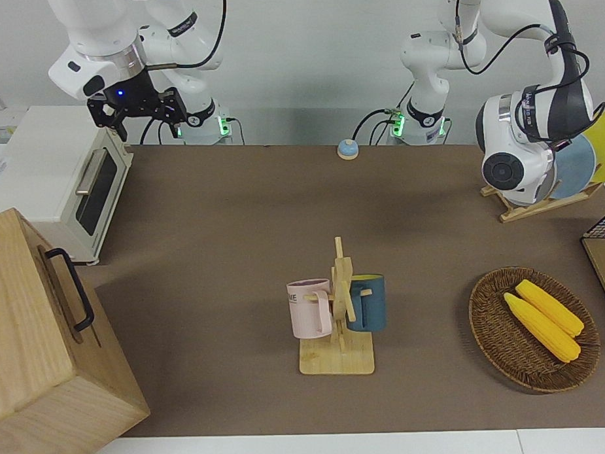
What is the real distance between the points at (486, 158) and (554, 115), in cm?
12.2
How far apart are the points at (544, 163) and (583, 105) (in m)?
0.142
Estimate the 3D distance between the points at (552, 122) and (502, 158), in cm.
9.4
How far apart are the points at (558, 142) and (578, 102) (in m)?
0.244
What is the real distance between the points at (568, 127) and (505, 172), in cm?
11.7
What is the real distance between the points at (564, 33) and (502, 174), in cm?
25.7
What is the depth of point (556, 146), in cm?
86.5
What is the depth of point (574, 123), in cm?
65.7
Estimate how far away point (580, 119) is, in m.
0.654
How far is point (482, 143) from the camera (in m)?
0.762
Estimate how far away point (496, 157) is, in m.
0.708
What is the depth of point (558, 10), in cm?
69.3
